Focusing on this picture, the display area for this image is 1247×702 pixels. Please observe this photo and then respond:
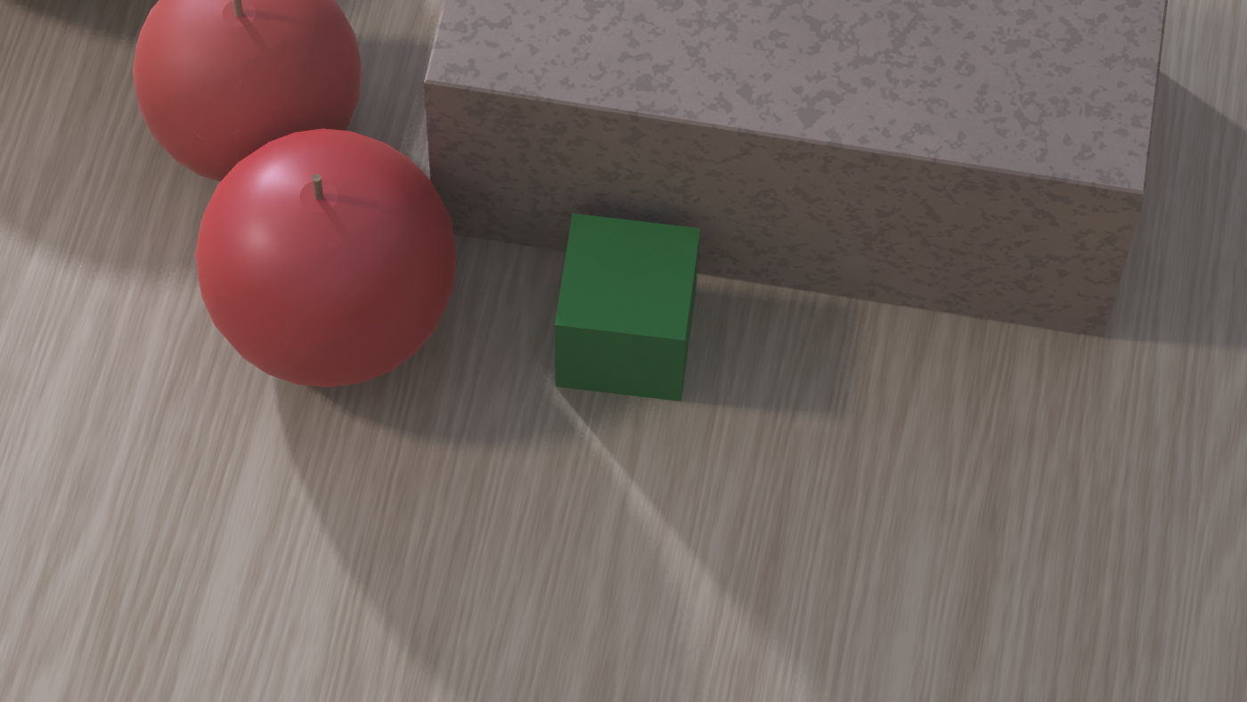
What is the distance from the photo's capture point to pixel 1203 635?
0.97 m

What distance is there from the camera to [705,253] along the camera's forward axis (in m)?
1.01

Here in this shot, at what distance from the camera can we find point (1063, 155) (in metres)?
0.94

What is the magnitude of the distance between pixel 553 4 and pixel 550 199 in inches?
2.49

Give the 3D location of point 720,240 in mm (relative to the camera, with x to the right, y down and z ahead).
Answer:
(29, -33, 1002)

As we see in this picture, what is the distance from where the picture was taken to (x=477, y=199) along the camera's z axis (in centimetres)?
100.5

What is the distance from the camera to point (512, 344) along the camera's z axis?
1.01 m

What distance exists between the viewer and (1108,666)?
0.96 meters

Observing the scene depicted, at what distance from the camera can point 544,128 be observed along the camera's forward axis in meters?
0.96

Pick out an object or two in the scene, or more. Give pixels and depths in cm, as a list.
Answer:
- cube (626,306): 97.2 cm

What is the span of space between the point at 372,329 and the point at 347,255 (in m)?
0.02

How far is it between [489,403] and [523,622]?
72mm

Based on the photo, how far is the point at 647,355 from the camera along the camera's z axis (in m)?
0.98

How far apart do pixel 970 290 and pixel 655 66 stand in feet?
0.40

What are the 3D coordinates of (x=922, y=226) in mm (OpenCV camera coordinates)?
(87, -36, 975)
